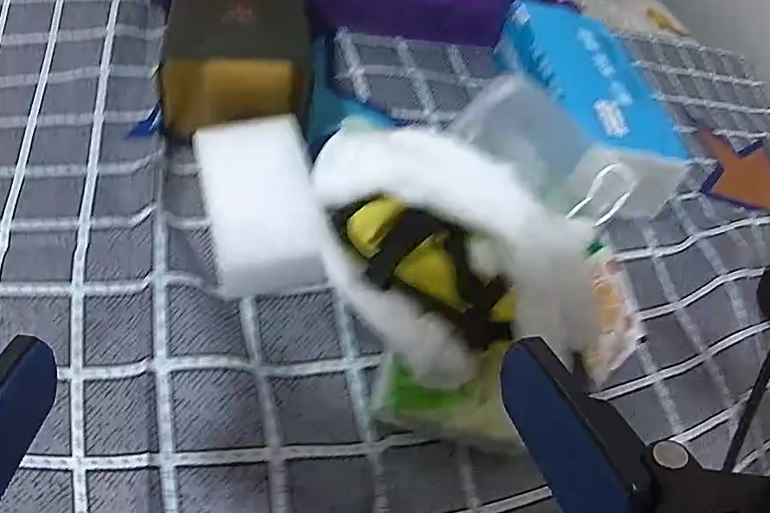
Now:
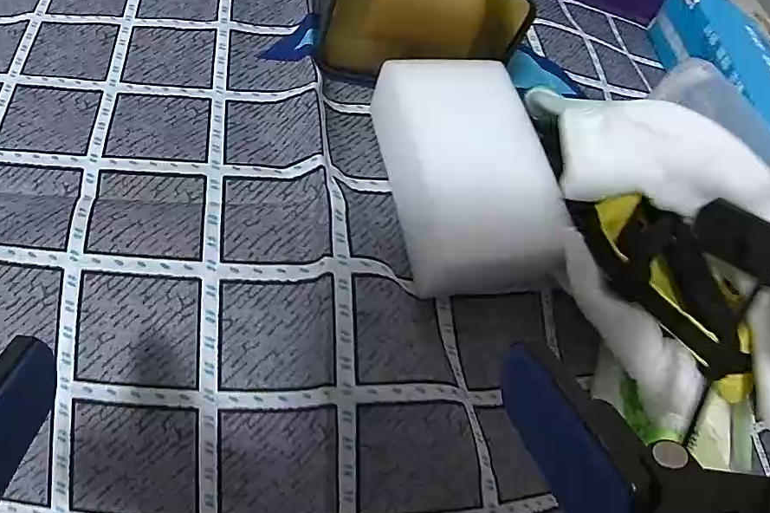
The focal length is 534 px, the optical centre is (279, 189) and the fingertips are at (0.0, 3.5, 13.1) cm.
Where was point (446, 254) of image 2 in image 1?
[230, 265]
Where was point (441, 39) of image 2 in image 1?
[265, 103]
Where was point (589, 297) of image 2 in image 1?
[341, 289]
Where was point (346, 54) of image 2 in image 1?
[188, 126]
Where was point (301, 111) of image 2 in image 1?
[147, 173]
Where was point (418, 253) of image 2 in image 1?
[222, 267]
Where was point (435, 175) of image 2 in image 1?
[222, 209]
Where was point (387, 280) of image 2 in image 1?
[191, 287]
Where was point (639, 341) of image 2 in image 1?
[397, 320]
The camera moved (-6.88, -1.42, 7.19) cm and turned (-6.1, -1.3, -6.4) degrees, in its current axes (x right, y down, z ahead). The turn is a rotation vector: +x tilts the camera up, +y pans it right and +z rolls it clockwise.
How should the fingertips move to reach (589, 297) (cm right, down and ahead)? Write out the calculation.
In image 1: (341, 289)
Lens distortion: too large to triangulate
Estimated depth ≈ 14.3 cm
Right of the camera ≈ 9.6 cm
Down from the camera ≈ 3.4 cm
From the fingertips = (right, down, depth) - fingertips = (9.6, 3.4, 14.3) - (0.0, 3.5, 13.1) = (9.6, -0.1, 1.2) cm
Between the fingers? no
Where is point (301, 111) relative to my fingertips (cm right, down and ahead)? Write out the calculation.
In image 1: (147, 173)
Lens distortion: small
With the camera's turn undone = (147, 173) rotated by (6.1, 1.3, 6.4) degrees = (164, 102)
Disparity in x = 164 - 301 = -137 px
Pixels from centre = 164 - 279 = -115 px
Depth = (focal length × move right - pixels from centre × move ahead) / disparity = (534 × (-6.88) - (-115) × 7.19) / (-137) = (-3673.92 - (-826.85)) / (-137) = -2847.07 / (-137) = 20.8 cm
Right of the camera = (x - centre x) × depth / focal length = (301 - 279) × 20.8 / 534 = 0.9 cm
Down from the camera = (y - centre y) × depth / focal length = (111 - 189) × 20.8 / 534 = -3.0 cm
From the fingertips = (right, down, depth) - fingertips = (0.9, -3.0, 20.8) - (0.0, 3.5, 13.1) = (0.9, -6.5, 7.7) cm
Between the fingers? no
